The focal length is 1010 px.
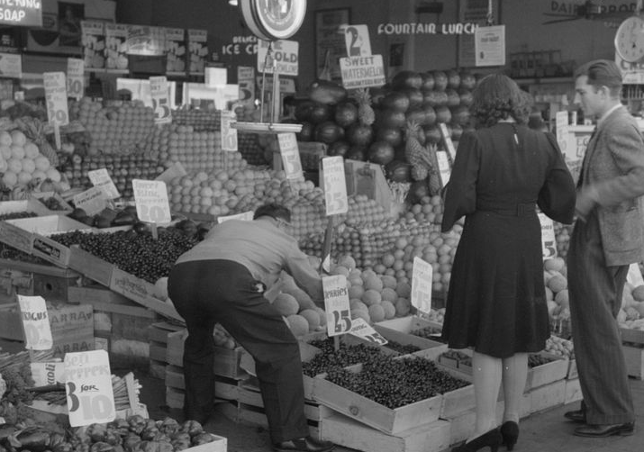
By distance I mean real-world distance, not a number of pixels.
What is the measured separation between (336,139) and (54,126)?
99.2 inches

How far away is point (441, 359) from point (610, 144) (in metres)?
1.58

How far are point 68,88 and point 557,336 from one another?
6825 millimetres

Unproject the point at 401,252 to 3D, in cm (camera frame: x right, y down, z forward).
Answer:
(59, 20, 749)

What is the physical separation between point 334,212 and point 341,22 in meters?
12.3

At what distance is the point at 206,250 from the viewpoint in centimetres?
505

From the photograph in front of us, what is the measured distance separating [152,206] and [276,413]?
85.3 inches

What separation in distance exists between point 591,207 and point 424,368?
121cm

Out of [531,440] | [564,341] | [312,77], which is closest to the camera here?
[531,440]

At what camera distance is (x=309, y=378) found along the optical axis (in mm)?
5138

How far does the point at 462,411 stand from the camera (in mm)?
5225

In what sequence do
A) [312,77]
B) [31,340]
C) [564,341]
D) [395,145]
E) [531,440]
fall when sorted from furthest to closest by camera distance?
[312,77] > [395,145] > [564,341] > [531,440] > [31,340]

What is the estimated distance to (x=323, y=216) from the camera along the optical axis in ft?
26.4

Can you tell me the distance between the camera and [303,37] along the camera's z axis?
1816 centimetres

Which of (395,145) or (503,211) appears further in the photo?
(395,145)

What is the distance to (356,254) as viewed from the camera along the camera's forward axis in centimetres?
748

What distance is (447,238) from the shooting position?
25.3ft

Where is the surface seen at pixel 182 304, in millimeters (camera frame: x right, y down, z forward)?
(-703, 397, 5088)

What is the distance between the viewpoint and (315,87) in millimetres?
9396

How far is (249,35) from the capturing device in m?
17.7

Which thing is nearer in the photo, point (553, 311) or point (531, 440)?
point (531, 440)

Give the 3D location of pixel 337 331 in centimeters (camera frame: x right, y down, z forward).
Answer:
(8, 56, 534)

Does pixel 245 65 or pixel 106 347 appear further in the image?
pixel 245 65
